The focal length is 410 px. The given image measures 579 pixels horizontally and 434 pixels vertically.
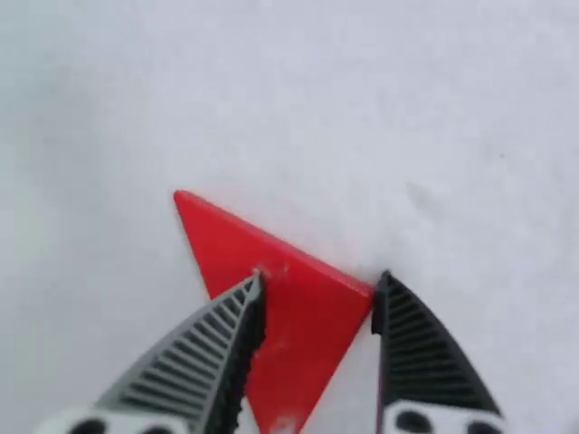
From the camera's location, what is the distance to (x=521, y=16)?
0.100m

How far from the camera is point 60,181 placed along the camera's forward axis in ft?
0.417

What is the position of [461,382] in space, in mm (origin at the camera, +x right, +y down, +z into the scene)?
(36, 35, 86)

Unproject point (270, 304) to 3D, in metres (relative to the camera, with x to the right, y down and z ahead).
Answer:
(-0.006, 0.027, 0.127)

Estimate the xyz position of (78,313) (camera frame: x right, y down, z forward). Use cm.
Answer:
(-7.2, 3.3, 14.0)

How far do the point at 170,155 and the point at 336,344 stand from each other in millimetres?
76

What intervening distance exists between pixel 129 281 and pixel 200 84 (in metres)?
0.068

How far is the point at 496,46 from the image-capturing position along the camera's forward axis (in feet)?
0.335

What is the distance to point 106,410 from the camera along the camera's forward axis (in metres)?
0.078

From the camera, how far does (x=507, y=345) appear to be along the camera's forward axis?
123mm

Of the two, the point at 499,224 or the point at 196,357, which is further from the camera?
the point at 499,224

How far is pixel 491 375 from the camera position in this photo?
0.414ft

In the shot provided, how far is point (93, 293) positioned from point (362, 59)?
11.2 cm

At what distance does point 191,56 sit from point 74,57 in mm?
34

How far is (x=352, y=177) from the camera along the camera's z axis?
11.5cm

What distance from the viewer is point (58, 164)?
0.126 meters

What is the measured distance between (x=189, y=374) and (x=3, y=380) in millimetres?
109

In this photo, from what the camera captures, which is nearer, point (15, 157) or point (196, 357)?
point (196, 357)

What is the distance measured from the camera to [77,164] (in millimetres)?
125

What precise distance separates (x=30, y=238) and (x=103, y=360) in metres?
0.049
